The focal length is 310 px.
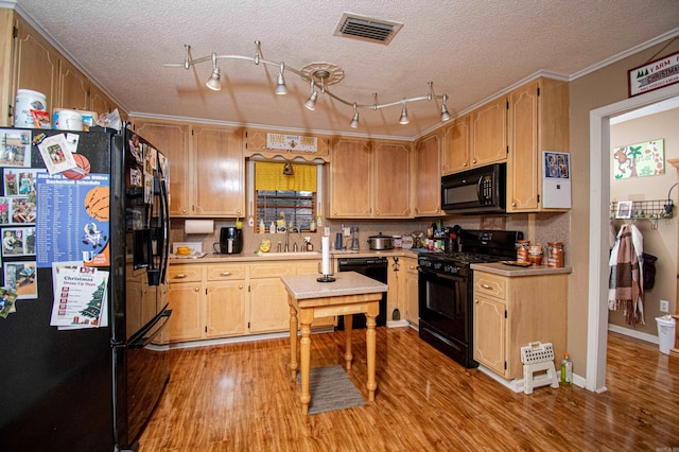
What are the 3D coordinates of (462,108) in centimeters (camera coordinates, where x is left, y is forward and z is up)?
(-126, 321, 120)

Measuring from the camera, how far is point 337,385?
8.02ft

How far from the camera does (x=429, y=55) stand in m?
2.20

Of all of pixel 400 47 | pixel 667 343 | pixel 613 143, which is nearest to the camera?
pixel 400 47

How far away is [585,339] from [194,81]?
374cm

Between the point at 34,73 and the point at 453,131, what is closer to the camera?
the point at 34,73

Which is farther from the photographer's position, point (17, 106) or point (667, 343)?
point (667, 343)

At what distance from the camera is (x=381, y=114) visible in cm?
335

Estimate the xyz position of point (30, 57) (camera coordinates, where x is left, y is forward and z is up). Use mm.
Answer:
(1785, 1806, 971)

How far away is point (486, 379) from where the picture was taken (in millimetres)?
2578

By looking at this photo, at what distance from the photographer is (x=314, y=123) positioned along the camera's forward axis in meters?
3.64

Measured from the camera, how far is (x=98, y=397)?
1.64 metres

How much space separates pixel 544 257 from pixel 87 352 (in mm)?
3324

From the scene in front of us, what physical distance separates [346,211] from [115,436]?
2989mm

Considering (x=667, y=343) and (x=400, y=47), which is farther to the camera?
(x=667, y=343)

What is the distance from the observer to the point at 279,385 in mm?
2479

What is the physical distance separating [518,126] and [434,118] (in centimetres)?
106

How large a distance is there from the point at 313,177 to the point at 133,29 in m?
2.52

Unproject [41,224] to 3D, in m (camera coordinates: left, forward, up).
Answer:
(1.47, 1.54, 0.01)

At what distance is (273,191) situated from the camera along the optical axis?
411 cm

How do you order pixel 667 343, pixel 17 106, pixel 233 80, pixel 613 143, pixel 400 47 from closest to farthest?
1. pixel 17 106
2. pixel 400 47
3. pixel 233 80
4. pixel 667 343
5. pixel 613 143

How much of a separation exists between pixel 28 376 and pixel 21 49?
5.72ft

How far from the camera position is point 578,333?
97.6 inches
